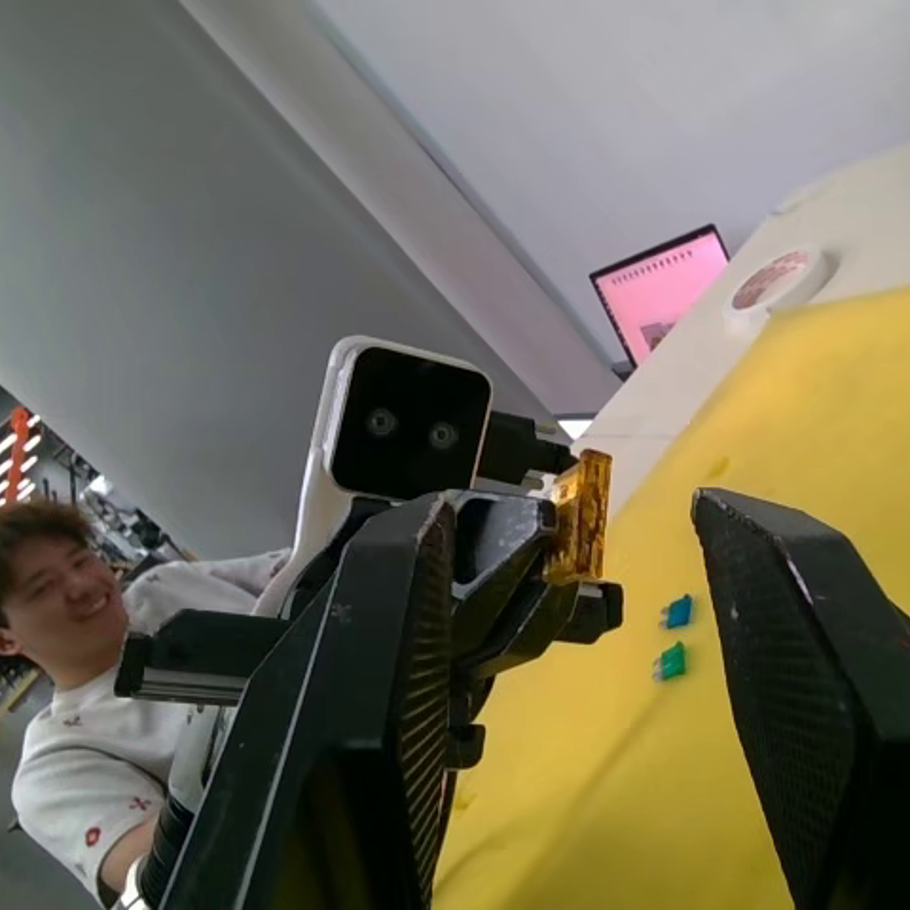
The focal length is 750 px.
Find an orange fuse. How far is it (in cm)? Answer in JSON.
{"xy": [581, 514], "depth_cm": 11.1}
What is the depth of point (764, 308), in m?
0.644
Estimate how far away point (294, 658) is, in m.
0.066
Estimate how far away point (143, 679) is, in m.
0.150
